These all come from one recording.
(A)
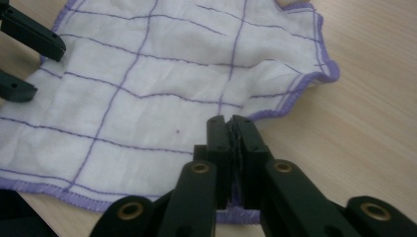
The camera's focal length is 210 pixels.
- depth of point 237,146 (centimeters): 8.8
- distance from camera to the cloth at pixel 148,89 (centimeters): 18.3
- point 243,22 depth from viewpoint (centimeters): 22.7
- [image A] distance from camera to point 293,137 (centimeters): 17.1
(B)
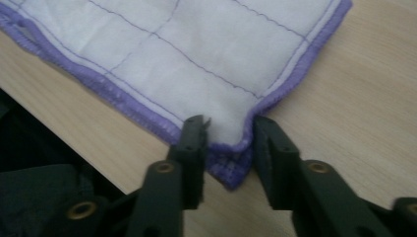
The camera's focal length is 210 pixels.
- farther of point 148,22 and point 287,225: point 148,22
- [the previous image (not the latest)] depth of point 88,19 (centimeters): 21.8
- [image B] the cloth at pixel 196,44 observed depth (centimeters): 12.0
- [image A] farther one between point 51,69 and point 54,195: point 51,69
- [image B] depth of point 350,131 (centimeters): 11.6
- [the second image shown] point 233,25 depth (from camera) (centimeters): 11.8
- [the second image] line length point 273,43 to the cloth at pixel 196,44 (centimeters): 4.2
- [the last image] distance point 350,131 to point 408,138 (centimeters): 2.9
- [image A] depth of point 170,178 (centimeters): 15.1
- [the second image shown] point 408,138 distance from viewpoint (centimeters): 11.3
